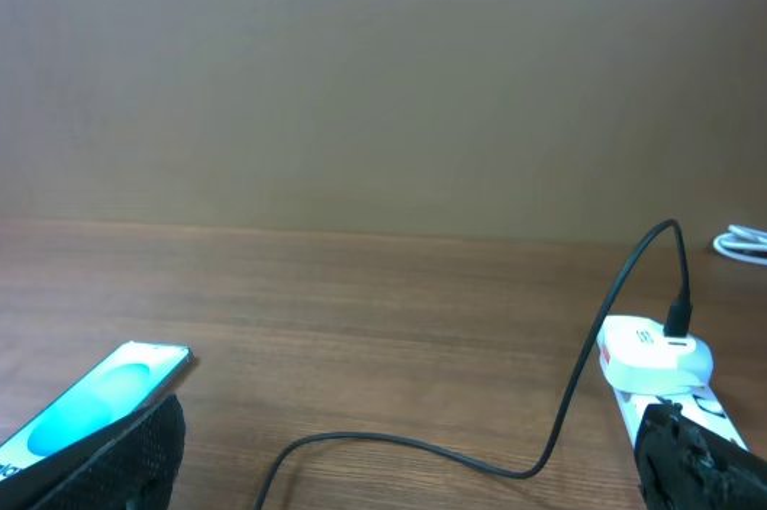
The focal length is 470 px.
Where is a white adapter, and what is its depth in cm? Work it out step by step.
Position in the image: (656, 364)
Edges: (655, 322), (655, 394)
Size in pixels = 394 − 322 = 72 px
Actual size ≈ 5.3 cm
Distance = focal length × actual size ÷ size in pixels = 470 × 5.3 ÷ 72 = 34.6 cm
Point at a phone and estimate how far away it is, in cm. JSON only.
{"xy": [118, 386], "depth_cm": 36.3}
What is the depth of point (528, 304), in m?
0.489
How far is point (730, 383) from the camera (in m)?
0.381
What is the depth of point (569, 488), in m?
0.293
